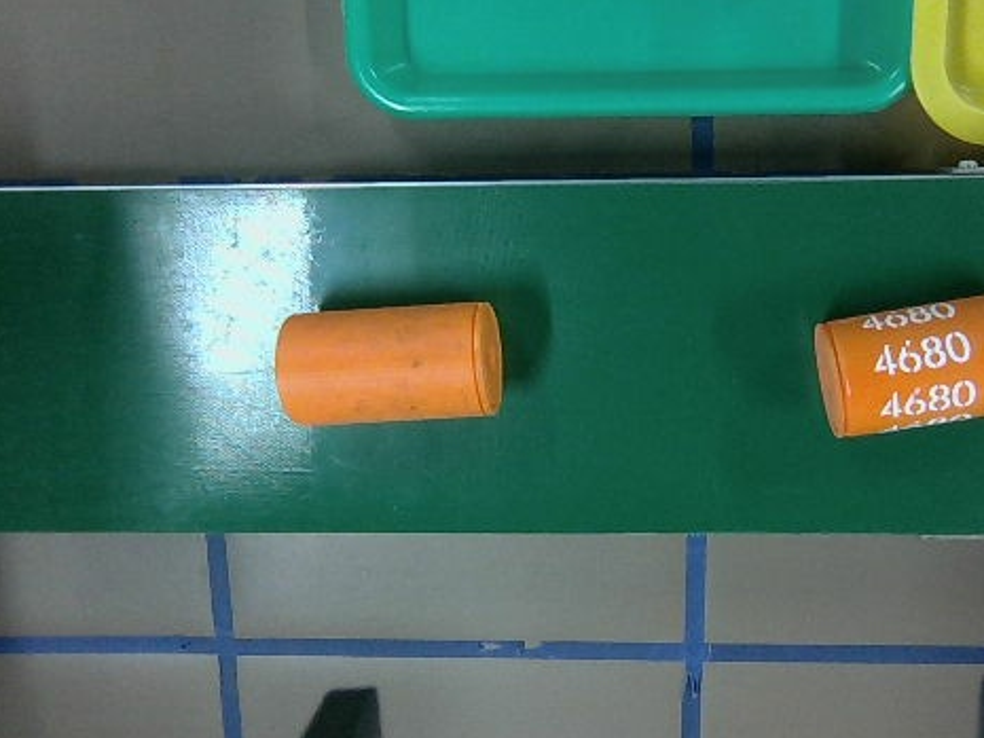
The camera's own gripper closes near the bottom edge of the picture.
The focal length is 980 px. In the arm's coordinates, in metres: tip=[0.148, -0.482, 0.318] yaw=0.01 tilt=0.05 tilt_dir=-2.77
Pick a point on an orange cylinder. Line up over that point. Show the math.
Orange cylinder: pixel (961, 360)
Spot straight below the gripper: (656, 411)
Error right in the picture: about 0.117 m
Error up in the picture: about 0.023 m
Picture right, in the arm's axes = (cos(yaw), sin(yaw)) = (cos(0.01), sin(0.01)) = (1.000, 0.010)
Picture up, in the arm's axes = (-sin(yaw), cos(yaw)) = (-0.010, 1.000)
Move = error right * picture right + error up * picture up = 0.117 * (1.000, 0.010) + 0.023 * (-0.010, 1.000) = (0.117, 0.024) m
New position = tip + move = (0.148, -0.482) + (0.117, 0.024) = (0.265, -0.458) m
Distance to move = sqrt(0.117^2 + 0.024^2) = 0.119 m
Lined up before moving (within 0.02 m)? 0.119 >= 0.02, so no
